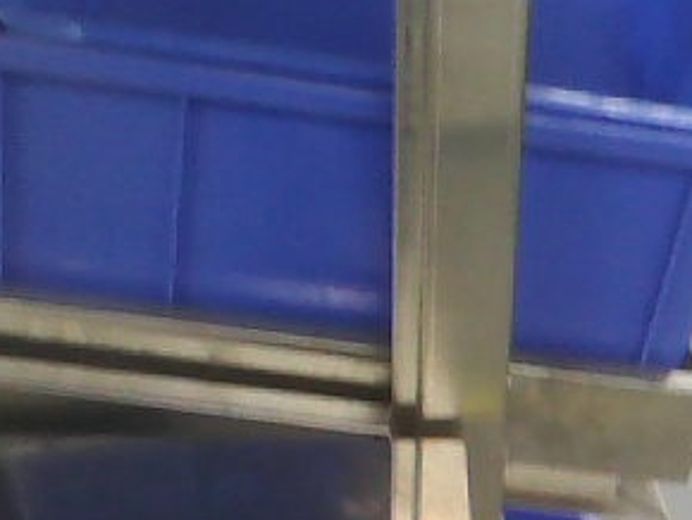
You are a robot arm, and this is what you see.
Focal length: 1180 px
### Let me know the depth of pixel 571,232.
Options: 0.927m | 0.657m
0.657m

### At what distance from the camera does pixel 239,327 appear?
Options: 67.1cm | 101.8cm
67.1cm

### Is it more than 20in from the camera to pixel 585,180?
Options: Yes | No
Yes

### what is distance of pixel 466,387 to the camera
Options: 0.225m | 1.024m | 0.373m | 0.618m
0.618m

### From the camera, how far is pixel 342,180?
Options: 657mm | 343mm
657mm

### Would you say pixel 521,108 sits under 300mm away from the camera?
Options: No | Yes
No

